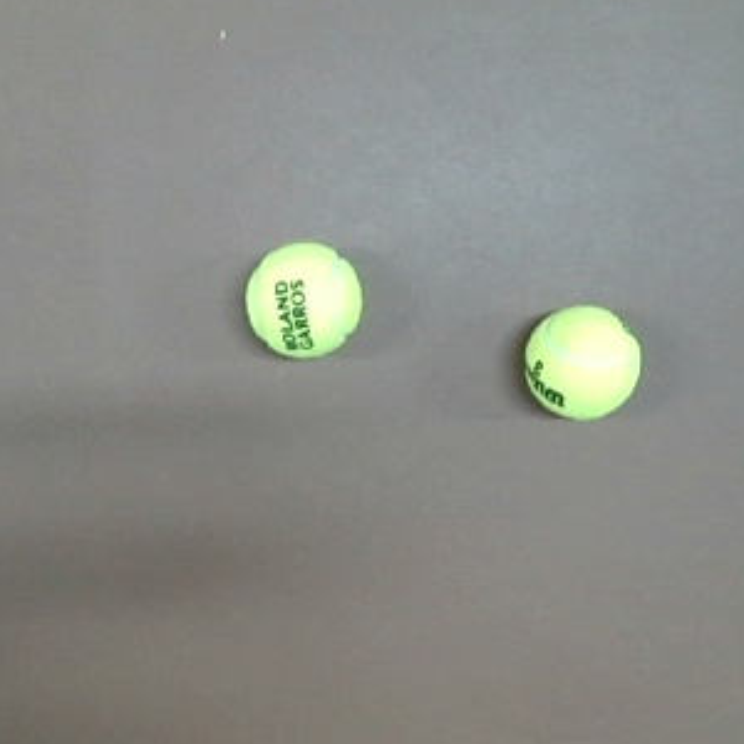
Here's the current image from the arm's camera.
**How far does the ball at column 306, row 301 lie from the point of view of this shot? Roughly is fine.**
549mm.

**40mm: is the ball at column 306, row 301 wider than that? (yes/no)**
Yes.

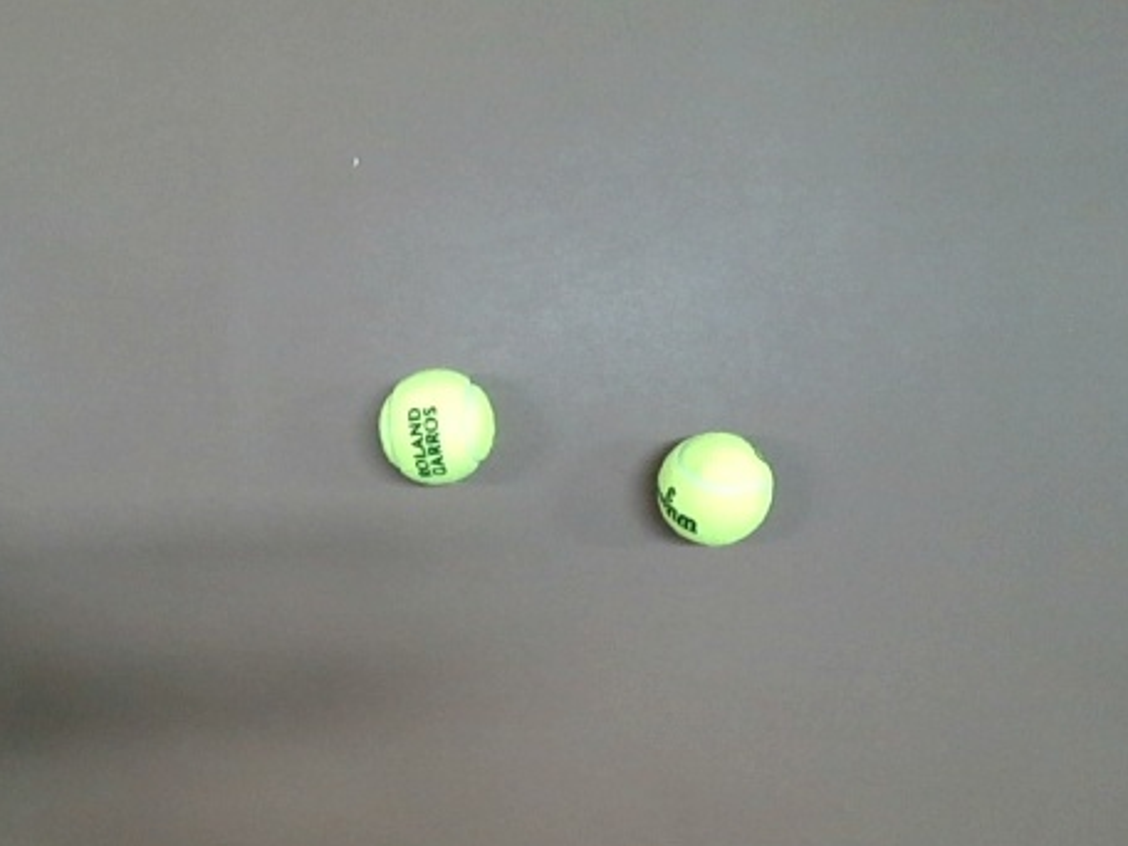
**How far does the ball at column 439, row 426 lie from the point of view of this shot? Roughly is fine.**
549mm.

